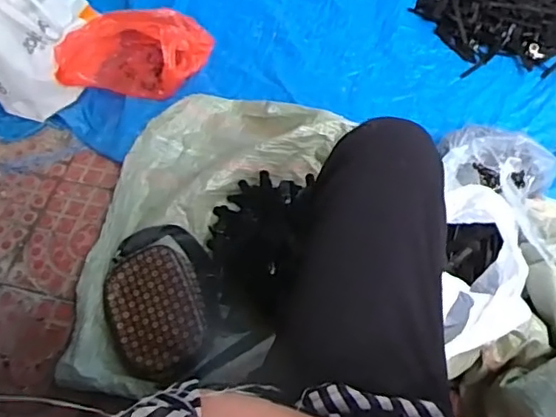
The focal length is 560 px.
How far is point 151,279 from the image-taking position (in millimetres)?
952

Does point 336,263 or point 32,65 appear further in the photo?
point 32,65

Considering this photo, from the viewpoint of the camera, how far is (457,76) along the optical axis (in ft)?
4.166

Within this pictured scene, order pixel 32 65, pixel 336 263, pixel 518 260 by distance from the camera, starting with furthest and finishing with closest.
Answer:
1. pixel 32 65
2. pixel 518 260
3. pixel 336 263

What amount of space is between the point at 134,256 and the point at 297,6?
2.579 feet

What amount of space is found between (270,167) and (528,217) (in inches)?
17.81

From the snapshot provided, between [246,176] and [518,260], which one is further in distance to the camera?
[246,176]

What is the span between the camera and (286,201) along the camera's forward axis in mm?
952

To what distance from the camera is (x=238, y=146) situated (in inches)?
45.26

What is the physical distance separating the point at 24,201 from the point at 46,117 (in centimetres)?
19.9

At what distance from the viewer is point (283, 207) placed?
95.1cm

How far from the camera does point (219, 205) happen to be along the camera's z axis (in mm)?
1049

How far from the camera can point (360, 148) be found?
1.958 ft

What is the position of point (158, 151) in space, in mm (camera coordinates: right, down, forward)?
(-243, -115, 1142)

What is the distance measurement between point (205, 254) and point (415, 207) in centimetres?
53.6

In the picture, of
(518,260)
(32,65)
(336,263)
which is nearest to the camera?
(336,263)

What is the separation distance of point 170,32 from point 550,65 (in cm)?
83.9

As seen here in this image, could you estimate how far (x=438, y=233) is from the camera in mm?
592

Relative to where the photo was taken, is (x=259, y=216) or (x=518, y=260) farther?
(x=259, y=216)

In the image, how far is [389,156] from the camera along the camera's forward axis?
57.5 centimetres

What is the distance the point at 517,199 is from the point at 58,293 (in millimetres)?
815

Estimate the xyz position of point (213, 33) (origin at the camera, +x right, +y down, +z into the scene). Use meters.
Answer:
(-0.154, -0.416, 1.338)

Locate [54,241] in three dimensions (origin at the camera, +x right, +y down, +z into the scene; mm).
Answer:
(-424, 62, 1066)
